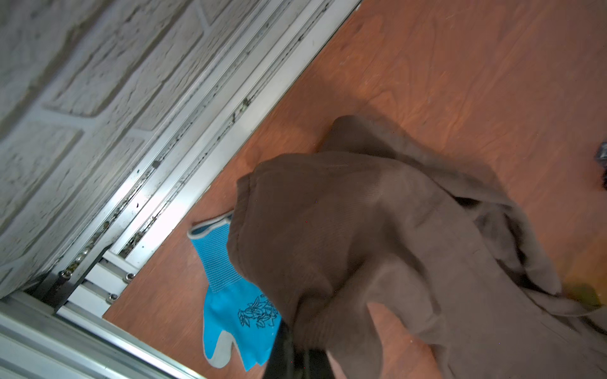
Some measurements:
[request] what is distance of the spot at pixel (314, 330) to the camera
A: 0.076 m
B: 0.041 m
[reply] A
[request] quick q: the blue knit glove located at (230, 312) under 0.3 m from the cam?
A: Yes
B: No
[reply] A
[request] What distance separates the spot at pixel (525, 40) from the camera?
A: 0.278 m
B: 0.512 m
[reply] A
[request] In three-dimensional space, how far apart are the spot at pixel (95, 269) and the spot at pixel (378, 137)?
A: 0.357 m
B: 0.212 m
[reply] A
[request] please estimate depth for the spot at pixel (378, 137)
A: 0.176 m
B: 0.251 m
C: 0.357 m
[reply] B
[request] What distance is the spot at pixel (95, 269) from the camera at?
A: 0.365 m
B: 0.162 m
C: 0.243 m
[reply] C
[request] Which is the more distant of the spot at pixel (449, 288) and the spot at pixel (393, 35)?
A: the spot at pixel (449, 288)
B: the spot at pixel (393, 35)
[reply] A
